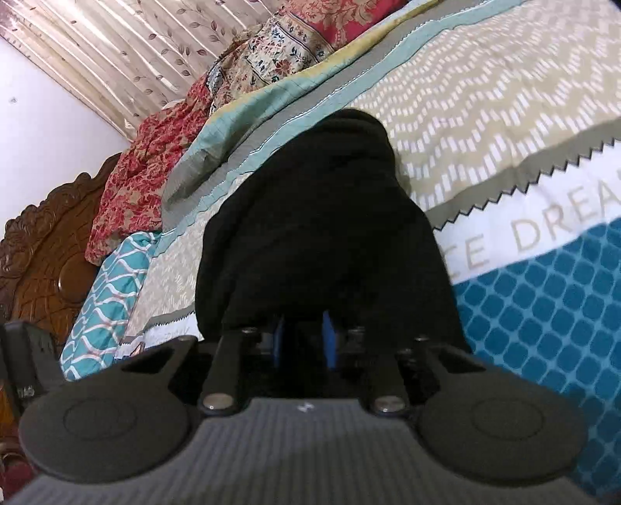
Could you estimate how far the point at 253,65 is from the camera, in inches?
~24.1 inches
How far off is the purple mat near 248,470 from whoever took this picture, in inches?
no purple mat in view
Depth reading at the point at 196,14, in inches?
~35.8 inches
